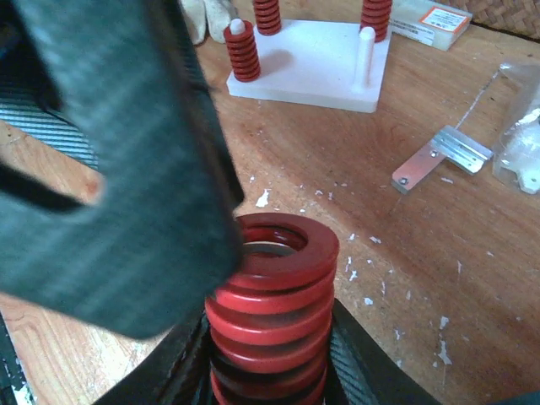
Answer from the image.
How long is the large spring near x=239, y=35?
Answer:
Roughly 6.2cm.
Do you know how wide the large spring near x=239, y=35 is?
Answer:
Roughly 2.8cm.
